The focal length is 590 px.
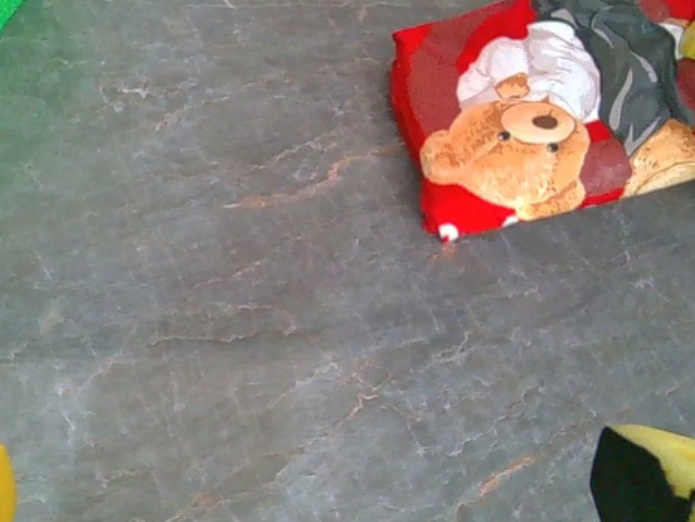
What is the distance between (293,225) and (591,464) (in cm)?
28.3

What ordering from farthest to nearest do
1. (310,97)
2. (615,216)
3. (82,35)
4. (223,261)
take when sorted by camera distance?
(615,216), (310,97), (82,35), (223,261)

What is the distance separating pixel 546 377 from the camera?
1.559 feet

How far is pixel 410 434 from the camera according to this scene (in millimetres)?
410

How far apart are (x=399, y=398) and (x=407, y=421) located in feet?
0.051

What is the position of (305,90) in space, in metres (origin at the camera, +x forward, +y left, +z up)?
(0.507, 0.037, 0.149)

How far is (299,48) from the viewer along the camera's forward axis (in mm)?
527

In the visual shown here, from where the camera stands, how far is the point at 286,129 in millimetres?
481

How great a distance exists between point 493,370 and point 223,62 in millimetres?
332

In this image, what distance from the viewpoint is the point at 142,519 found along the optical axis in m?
0.325

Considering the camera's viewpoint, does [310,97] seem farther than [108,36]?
Yes

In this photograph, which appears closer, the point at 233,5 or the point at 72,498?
the point at 72,498

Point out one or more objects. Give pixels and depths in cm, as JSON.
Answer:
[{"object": "red t-shirt", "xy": [540, 117], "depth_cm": 47.6}]

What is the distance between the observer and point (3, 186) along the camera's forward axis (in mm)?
369

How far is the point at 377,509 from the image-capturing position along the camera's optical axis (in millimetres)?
380

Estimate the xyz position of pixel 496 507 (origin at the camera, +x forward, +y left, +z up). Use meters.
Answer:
(0.413, -0.100, -0.167)

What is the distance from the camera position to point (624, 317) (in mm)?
535

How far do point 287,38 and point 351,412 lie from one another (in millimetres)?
335
